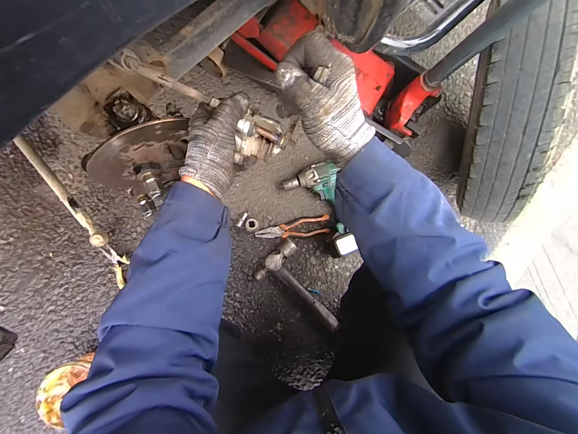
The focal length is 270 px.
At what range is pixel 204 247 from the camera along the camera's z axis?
0.277 meters

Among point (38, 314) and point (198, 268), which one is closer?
point (198, 268)

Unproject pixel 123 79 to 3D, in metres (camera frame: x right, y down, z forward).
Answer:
(-0.250, -0.207, 0.404)

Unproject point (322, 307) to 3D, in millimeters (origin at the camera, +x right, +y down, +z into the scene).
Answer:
(86, 233, 690)

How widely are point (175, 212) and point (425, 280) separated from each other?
0.265 m

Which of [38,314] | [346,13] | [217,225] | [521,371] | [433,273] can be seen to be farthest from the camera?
[38,314]

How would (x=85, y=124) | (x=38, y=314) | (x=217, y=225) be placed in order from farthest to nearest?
(x=38, y=314) > (x=85, y=124) > (x=217, y=225)

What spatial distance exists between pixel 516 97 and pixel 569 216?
3.244ft

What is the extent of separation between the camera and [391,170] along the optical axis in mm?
266

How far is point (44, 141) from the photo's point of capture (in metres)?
0.676

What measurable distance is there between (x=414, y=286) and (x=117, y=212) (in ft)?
2.297

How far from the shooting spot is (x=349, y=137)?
0.852 feet

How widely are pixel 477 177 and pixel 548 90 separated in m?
0.146

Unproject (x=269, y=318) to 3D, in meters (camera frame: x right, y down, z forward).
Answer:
(-0.052, 0.266, 0.698)

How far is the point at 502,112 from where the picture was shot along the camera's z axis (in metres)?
0.399

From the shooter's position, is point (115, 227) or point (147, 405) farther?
point (115, 227)

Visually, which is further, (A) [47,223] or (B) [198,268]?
(A) [47,223]

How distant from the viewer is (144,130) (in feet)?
1.065

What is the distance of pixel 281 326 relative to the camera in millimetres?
700

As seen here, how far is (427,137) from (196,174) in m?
0.743

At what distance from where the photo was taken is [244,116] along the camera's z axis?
0.310 m

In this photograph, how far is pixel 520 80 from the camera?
378mm

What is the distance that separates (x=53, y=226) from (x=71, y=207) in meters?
0.125
